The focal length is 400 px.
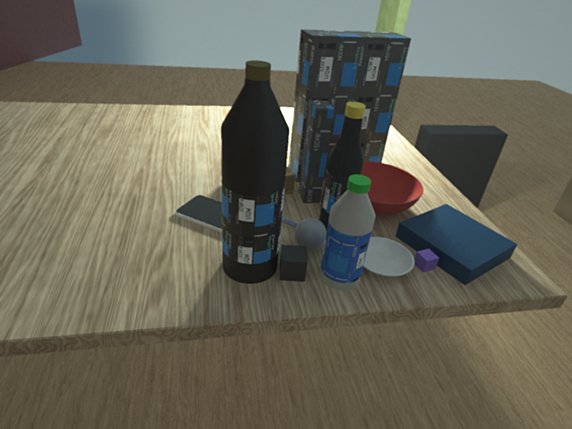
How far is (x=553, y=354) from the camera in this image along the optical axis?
160.8 cm

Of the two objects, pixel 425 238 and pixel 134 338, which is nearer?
pixel 134 338

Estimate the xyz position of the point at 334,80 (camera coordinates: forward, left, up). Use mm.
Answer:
(772, -94, 261)

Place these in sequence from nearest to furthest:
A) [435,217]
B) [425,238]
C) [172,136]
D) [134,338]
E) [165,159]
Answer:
[134,338] < [425,238] < [435,217] < [165,159] < [172,136]

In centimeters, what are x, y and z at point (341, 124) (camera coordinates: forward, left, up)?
(83.1, -11.6, 18.9)

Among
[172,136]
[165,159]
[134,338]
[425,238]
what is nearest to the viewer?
[134,338]

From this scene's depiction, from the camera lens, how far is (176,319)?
21.03 inches

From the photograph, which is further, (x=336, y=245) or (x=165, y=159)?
(x=165, y=159)

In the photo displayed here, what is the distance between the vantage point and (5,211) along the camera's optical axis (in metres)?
0.70

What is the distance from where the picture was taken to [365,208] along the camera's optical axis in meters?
0.54

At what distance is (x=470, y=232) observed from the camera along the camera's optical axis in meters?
0.71

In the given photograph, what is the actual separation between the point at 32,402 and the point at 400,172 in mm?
1335

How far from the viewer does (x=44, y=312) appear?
525 millimetres

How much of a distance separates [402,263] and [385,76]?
38.7 cm

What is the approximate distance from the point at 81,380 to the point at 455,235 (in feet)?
4.27

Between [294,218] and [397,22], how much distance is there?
1.96 metres

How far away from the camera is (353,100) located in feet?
2.66

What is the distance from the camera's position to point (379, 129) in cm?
86.9

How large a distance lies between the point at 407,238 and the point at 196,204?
39.6cm

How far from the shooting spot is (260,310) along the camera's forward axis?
0.56 m

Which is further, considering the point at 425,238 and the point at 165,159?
the point at 165,159

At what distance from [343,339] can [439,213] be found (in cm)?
97.0

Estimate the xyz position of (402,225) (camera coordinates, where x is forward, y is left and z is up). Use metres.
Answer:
(0.714, -0.209, -0.020)
